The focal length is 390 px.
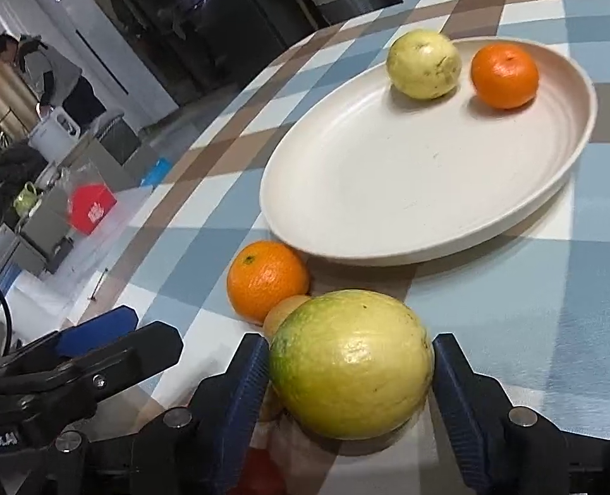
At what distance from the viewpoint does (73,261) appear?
0.886 metres

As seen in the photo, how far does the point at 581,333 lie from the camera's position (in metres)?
0.111

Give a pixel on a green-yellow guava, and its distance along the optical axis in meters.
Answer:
(353, 364), 0.105 meters

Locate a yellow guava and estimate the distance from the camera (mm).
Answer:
[423, 64], 226 mm

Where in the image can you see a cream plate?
(394, 203)

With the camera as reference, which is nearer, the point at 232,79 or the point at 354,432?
the point at 354,432

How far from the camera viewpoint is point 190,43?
257.7 cm

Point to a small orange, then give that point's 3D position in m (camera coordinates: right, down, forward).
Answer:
(504, 75), at (0.112, -0.100, 0.185)

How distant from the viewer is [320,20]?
2201 millimetres

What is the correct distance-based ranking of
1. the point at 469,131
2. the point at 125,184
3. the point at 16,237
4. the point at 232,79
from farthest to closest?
the point at 232,79 > the point at 125,184 > the point at 16,237 > the point at 469,131

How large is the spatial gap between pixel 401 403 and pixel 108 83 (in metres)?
3.937

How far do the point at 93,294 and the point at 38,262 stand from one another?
3.515 feet

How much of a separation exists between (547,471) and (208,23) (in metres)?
2.794

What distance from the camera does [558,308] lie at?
0.123 meters

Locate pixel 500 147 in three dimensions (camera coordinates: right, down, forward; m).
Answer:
(0.107, -0.056, 0.190)

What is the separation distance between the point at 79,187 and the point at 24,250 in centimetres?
46.7

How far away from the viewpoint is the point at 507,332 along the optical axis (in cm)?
13.0

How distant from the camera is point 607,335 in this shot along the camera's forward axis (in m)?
0.105

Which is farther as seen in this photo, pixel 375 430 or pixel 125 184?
pixel 125 184

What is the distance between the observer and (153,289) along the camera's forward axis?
0.306 m

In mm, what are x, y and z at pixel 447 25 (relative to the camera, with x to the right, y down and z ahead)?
(151, -246, 355)
